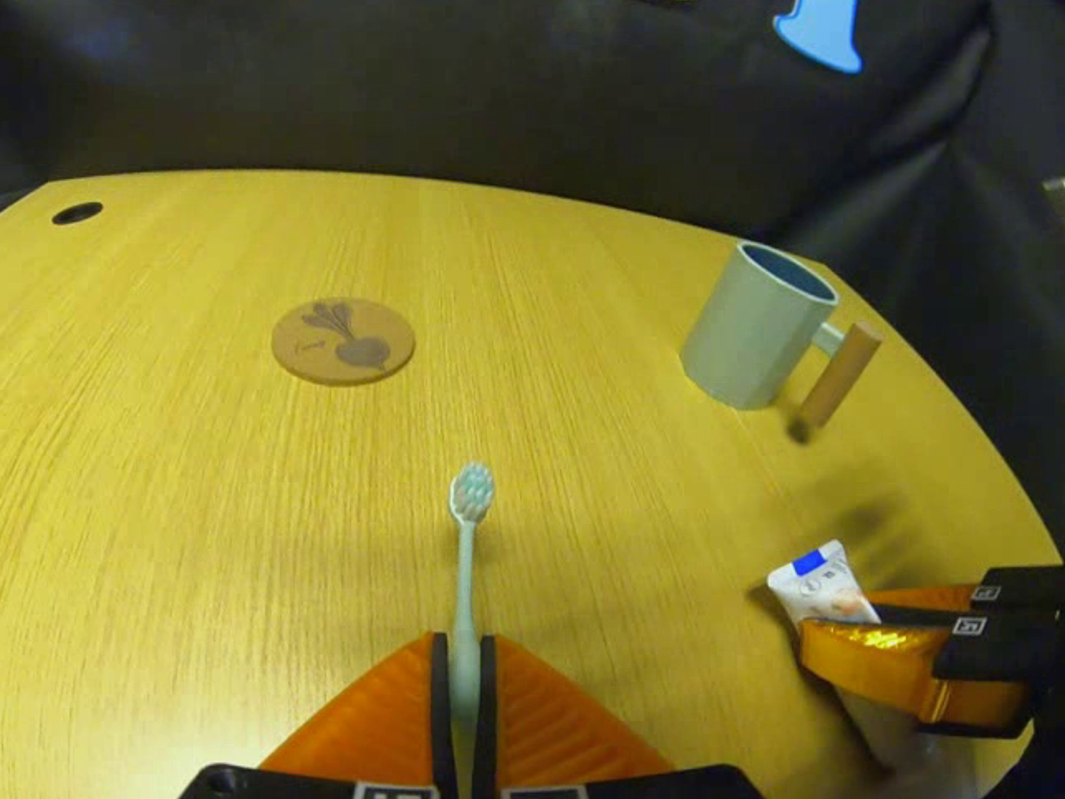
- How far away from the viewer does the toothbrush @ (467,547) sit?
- 0.170 metres
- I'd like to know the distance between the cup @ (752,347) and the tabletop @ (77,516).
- 0.349 metres
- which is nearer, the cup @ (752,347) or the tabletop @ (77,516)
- the tabletop
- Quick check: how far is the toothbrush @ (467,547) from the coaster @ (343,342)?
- 0.157 metres
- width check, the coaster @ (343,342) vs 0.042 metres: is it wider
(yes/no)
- yes
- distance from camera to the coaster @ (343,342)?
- 0.274 metres
